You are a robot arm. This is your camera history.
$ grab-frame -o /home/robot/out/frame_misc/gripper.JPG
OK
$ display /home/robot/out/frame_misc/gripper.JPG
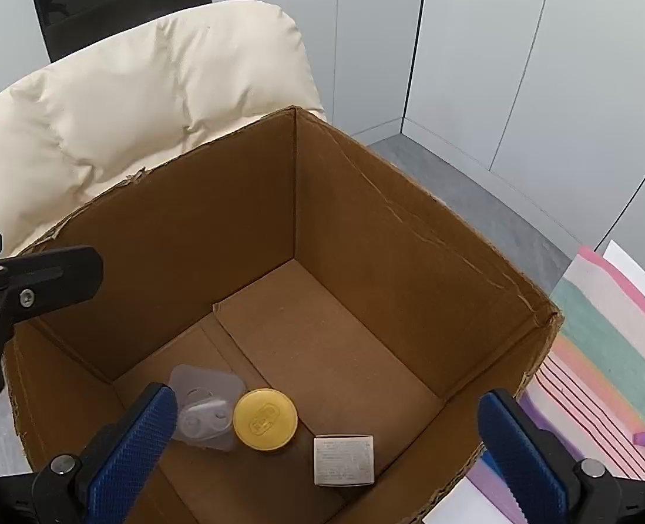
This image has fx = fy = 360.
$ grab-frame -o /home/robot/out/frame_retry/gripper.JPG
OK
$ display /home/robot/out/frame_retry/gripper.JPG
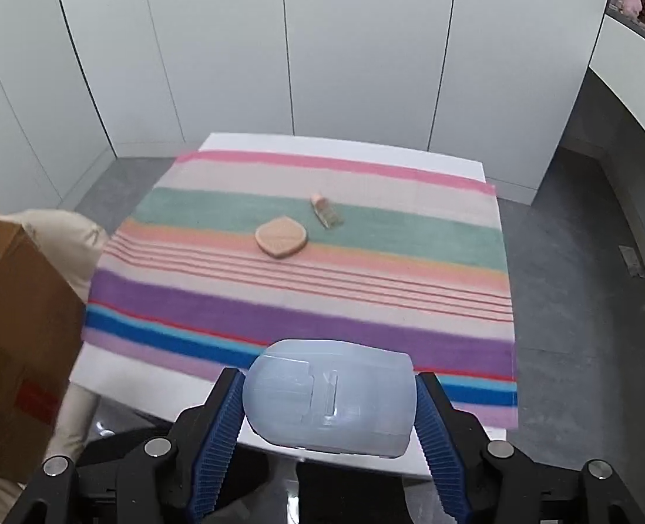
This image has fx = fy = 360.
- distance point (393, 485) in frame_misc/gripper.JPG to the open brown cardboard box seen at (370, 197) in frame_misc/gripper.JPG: 22.4 centimeters
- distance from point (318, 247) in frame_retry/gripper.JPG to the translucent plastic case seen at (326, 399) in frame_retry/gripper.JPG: 39.6 centimeters
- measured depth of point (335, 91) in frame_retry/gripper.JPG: 107.2 centimeters
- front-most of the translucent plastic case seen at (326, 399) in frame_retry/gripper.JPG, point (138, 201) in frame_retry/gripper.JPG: The translucent plastic case seen at (326, 399) in frame_retry/gripper.JPG
